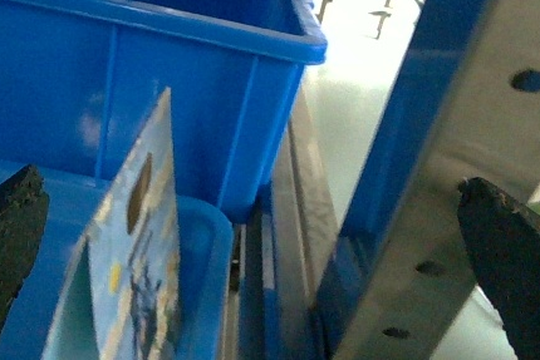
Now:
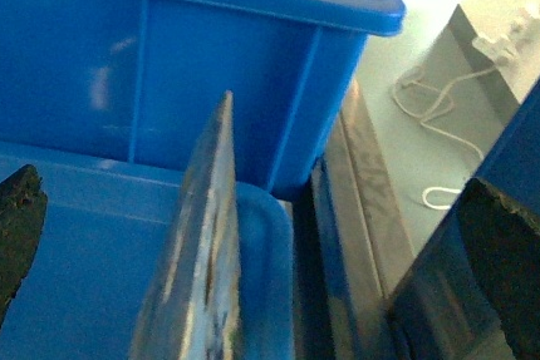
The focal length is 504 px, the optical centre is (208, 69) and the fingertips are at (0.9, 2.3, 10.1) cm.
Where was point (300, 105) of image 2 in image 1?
[243, 127]
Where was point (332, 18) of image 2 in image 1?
[265, 48]
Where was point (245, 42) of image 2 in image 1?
[198, 70]
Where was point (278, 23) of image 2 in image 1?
[225, 53]
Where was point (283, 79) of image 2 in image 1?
[230, 104]
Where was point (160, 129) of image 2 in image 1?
[124, 148]
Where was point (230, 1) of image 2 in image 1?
[184, 32]
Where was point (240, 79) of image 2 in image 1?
[196, 105]
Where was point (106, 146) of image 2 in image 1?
[76, 163]
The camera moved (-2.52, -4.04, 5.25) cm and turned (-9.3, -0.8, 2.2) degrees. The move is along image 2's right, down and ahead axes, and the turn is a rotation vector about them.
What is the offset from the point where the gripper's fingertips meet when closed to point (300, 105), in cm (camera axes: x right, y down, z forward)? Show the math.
Same point in image 1: (243, 127)
Lens distortion: small
Corrected for the turn = (243, 127) rotated by (9.3, 0.8, -2.2) degrees = (251, 43)
Shift in y = 43 - 105 = -62 px
Pixels from centre = 43 - 69 = -26 px
Depth = (focal length · move down - pixels from centre · move ahead) / shift = (504 · (-4.04) - (-26) · 5.25) / (-62) = (-2036.16 - (-136.5)) / (-62) = -1899.66 / (-62) = 30.6 cm
Right of the camera = (x - centre x) · depth / focal length = (300 - 208) · 30.6 / 504 = 5.6 cm
Down from the camera = (y - centre y) · depth / focal length = (105 - 69) · 30.6 / 504 = 2.2 cm
From the fingertips = (right, down, depth) - fingertips = (5.6, 2.2, 30.6) - (0.9, 2.3, 10.1) = (4.7, -0.1, 20.5) cm
Between the fingers? no
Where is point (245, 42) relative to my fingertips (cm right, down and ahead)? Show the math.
Same point in image 1: (198, 70)
Lens distortion: small
Corrected for the turn = (198, 70) rotated by (9.3, 0.8, -2.2) degrees = (203, -12)
Shift in y = -12 - 42 = -54 px
Pixels from centre = -12 - 69 = -81 px
Depth = (focal length · move down - pixels from centre · move ahead) / shift = (504 · (-4.04) - (-81) · 5.25) / (-54) = (-2036.16 - (-425.25)) / (-54) = -1610.91 / (-54) = 29.8 cm
Right of the camera = (x - centre x) · depth / focal length = (245 - 208) · 29.8 / 504 = 2.2 cm
Down from the camera = (y - centre y) · depth / focal length = (42 - 69) · 29.8 / 504 = -1.6 cm
From the fingertips = (right, down, depth) - fingertips = (2.2, -1.6, 29.8) - (0.9, 2.3, 10.1) = (1.3, -3.9, 19.7) cm
Between the fingers? no
